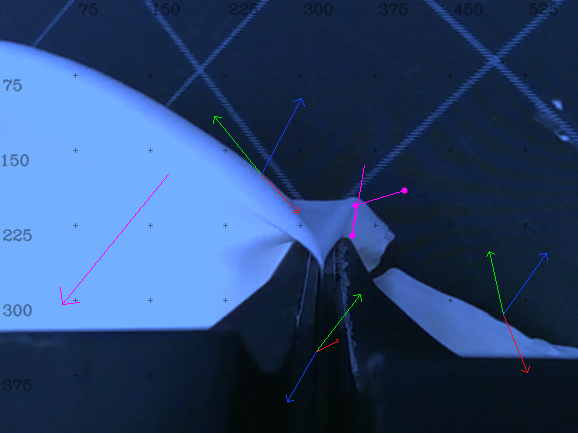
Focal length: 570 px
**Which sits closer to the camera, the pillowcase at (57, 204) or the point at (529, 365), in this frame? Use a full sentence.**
Of the pillowcase at (57, 204) and the point at (529, 365), nearest the camera position is the point at (529, 365).

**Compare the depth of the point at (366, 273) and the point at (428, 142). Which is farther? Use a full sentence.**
Depth comparison of the point at (366, 273) and the point at (428, 142): the farther is the point at (428, 142).

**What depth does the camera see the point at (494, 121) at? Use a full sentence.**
From the viewpoint of this photo, the point at (494, 121) is 22.4 cm away.

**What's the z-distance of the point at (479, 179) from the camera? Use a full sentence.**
The point at (479, 179) has a depth from the camera of 22.4 cm.

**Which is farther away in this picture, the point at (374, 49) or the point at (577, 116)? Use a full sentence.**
When the point at (374, 49) and the point at (577, 116) are compared by camera distance, the farther is the point at (374, 49).

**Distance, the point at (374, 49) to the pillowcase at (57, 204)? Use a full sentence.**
The point at (374, 49) and the pillowcase at (57, 204) are 14.9 cm apart.

